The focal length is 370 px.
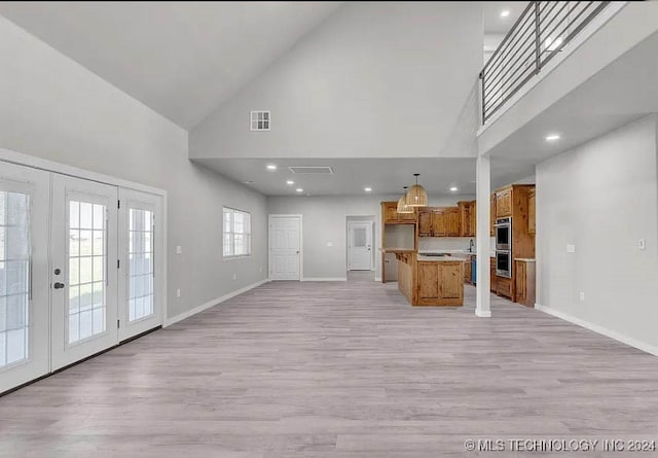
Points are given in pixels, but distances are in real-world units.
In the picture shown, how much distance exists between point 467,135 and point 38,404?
5772 millimetres

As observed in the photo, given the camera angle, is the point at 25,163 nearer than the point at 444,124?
Yes

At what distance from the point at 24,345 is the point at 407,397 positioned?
316 centimetres

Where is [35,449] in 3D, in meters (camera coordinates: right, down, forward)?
(-1.73, 1.30, 2.18)

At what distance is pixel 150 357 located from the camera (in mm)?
3803

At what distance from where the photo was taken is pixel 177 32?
1782mm

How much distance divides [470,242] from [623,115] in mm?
6654

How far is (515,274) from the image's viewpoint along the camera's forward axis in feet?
22.4

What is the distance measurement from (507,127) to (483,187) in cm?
133

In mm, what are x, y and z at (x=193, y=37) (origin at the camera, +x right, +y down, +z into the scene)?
(-970, -1372, 2643)

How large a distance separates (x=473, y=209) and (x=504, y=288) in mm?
3168

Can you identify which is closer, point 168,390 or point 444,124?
point 168,390

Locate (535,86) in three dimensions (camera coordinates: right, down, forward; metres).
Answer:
(2.09, -1.44, 3.73)

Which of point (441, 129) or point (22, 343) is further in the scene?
point (441, 129)

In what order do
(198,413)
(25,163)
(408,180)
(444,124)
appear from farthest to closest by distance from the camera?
(408,180) > (444,124) > (25,163) > (198,413)

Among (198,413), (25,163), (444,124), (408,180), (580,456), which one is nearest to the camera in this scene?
(580,456)

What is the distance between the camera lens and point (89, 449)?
2.18m

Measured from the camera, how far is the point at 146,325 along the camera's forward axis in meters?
4.73

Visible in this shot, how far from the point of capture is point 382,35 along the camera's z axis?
1.48 meters

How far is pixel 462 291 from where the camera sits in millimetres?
6582

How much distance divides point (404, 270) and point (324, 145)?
3520 millimetres

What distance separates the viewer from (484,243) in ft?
18.5

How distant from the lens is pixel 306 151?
5.61 meters
